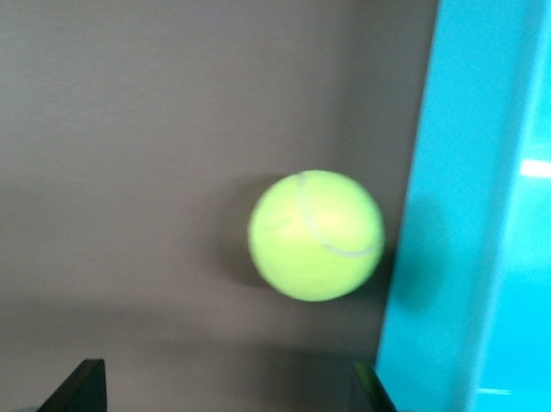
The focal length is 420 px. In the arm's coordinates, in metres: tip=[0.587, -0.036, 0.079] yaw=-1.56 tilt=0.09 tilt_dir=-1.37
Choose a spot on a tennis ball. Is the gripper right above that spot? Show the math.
Tennis ball: pixel (316, 232)
Going straight down, the gripper lands at: (226, 310)
Offset right in the image ≈ 0.042 m
Offset up in the image ≈ 0.052 m
Image right, in the arm's axes = (cos(yaw), sin(yaw)) = (cos(-1.56), sin(-1.56)) = (0.011, -1.000)
Image up, in the arm's axes = (-sin(yaw), cos(yaw)) = (1.000, 0.011)
Move = offset right * image right + offset up * image up = 0.042 * (0.011, -1.000) + 0.052 * (1.000, 0.011) = (0.052, -0.041) m
Target = tip + move = (0.587, -0.036) + (0.052, -0.041) = (0.639, -0.077) m
Length of the move = sqrt(0.052^2 + (-0.041)^2) = 0.066 m
Lined up (within 0.02 m)? 0.066 >= 0.02, so no
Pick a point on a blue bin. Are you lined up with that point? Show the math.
Blue bin: pixel (526, 330)
Going straight down, the gripper lands at: (226, 310)
Offset right in the image ≈ 0.195 m
Offset up in the image ≈ -0.024 m
Image right, in the arm's axes = (cos(yaw), sin(yaw)) = (cos(-1.56), sin(-1.56)) = (0.011, -1.000)
Image up, in the arm's axes = (-sin(yaw), cos(yaw)) = (1.000, 0.011)
Move = offset right * image right + offset up * image up = 0.195 * (0.011, -1.000) + (-0.024) * (1.000, 0.011) = (-0.022, -0.195) m
Target = tip + move = (0.587, -0.036) + (-0.022, -0.195) = (0.565, -0.231) m
Length of the move = sqrt((-0.022)^2 + (-0.195)^2) = 0.196 m
Lined up (within 0.02 m)? 0.196 >= 0.02, so no
